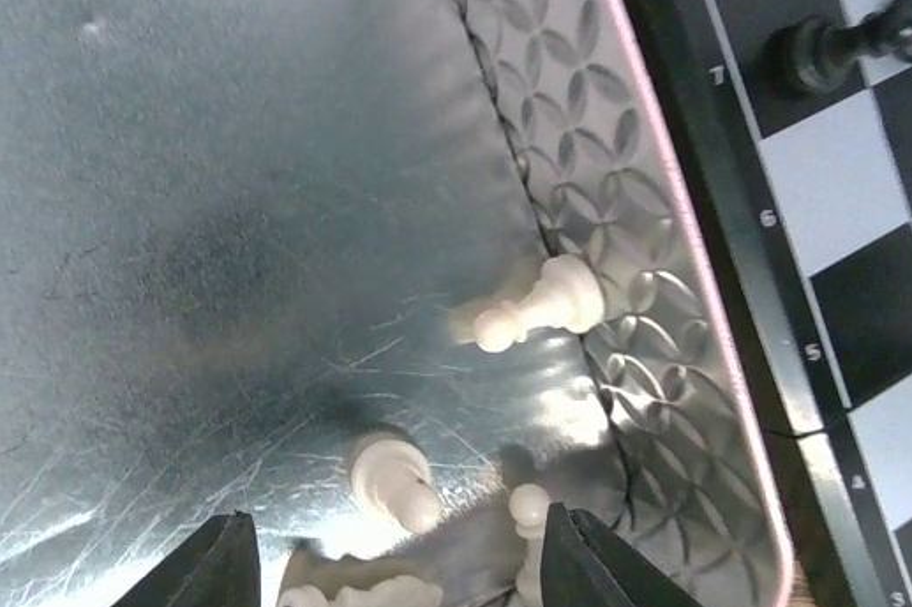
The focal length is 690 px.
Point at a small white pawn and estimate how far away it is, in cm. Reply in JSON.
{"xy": [565, 299], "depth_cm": 13.2}
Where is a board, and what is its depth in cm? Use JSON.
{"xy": [840, 175], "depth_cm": 15.0}
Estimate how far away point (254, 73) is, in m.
0.130
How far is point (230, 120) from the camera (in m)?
0.129
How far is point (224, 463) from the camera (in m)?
0.131
